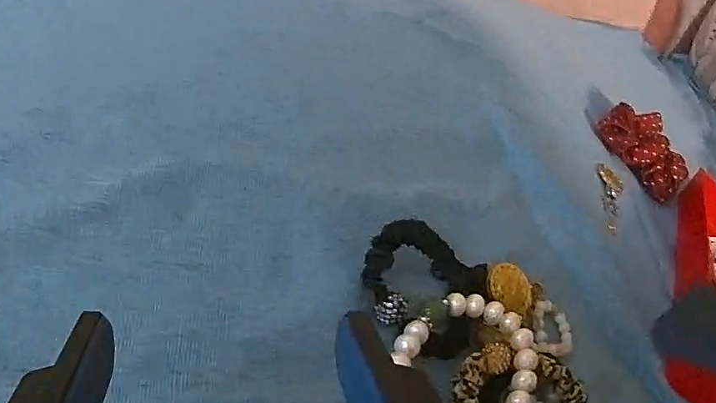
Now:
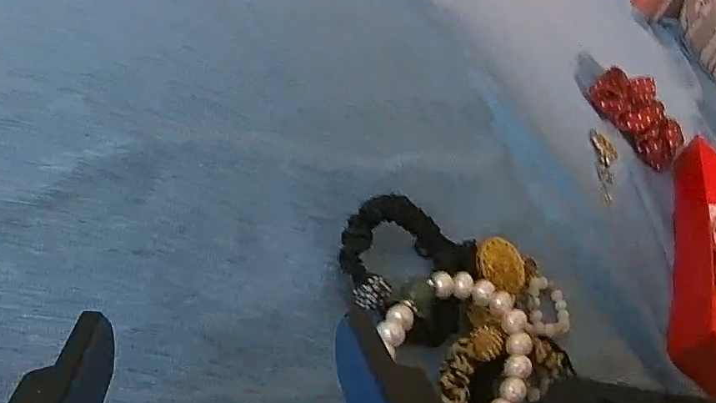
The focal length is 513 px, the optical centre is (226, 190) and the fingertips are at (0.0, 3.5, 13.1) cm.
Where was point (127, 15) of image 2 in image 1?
[167, 40]
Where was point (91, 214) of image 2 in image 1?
[133, 227]
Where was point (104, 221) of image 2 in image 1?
[146, 234]
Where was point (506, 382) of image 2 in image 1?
[513, 394]
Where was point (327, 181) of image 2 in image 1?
[352, 204]
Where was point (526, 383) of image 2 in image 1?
[532, 396]
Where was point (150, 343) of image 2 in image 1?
[190, 348]
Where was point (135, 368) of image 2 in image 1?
[177, 370]
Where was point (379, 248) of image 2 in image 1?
[399, 268]
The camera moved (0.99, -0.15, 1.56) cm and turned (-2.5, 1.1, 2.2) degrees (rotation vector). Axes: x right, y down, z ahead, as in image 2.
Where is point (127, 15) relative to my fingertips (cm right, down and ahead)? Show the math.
Same point in image 1: (167, 40)
Lens distortion: too large to triangulate
Estimated depth ≈ 25.1 cm
Right of the camera ≈ -5.1 cm
Down from the camera ≈ -9.0 cm
Offset = (right, down, depth) - fingertips = (-5.1, -9.0, 25.1) - (0.0, 3.5, 13.1) = (-5.1, -12.5, 12.0) cm
Between the fingers? no
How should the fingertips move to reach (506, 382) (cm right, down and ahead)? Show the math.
Same point in image 1: (513, 394)
Lens distortion: too large to triangulate
Estimated depth ≈ 14.6 cm
Right of the camera ≈ 9.5 cm
Down from the camera ≈ 6.5 cm
Offset = (right, down, depth) - fingertips = (9.5, 6.5, 14.6) - (0.0, 3.5, 13.1) = (9.5, 3.0, 1.5) cm
Between the fingers? no
